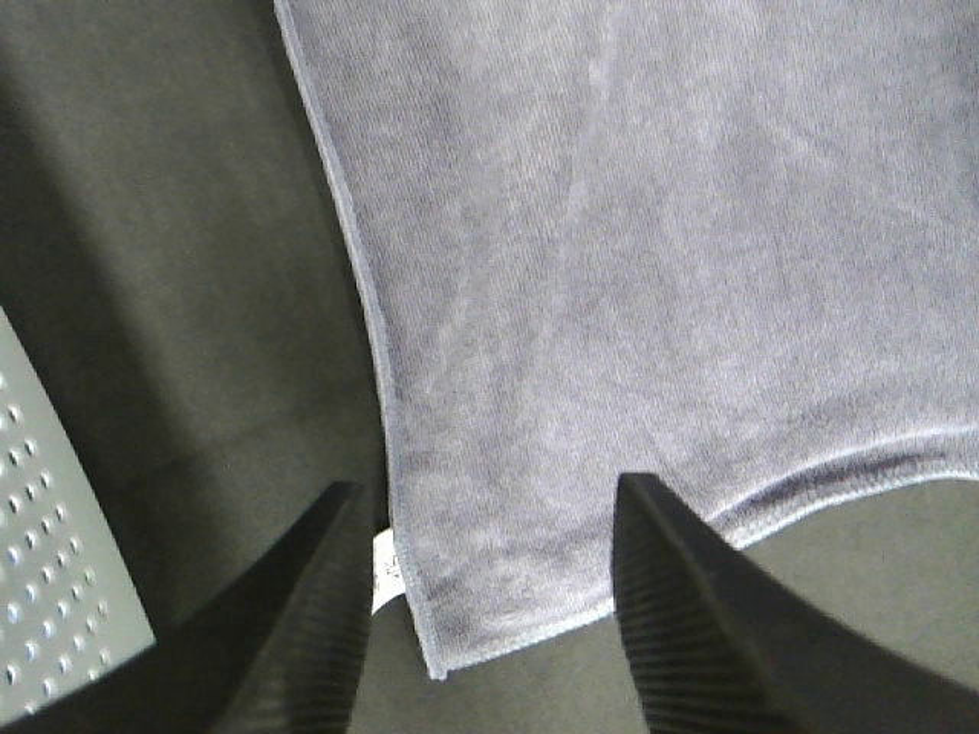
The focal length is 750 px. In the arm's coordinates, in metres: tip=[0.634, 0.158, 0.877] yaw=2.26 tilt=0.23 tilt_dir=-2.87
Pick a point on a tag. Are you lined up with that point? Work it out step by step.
Tag: pixel (386, 558)
Spot straight below the gripper: (439, 359)
Error right in the picture ≈ -0.018 m
Error up in the picture ≈ -0.071 m
Picture right, in the arm's axes = (cos(yaw), sin(yaw)) = (cos(2.26), sin(2.26)) = (-0.636, 0.772)
Picture up, in the arm's axes = (-sin(yaw), cos(yaw)) = (-0.772, -0.636)
Move = error right * picture right + error up * picture up = -0.018 * (-0.636, 0.772) + (-0.071) * (-0.772, -0.636) = (0.066, 0.031) m
Goal = tip + move = (0.634, 0.158) + (0.066, 0.031) = (0.700, 0.189) m
Length of the move = sqrt(0.066^2 + 0.031^2) = 0.073 m
Lined up (within 0.02 m)? 0.073 >= 0.02, so no
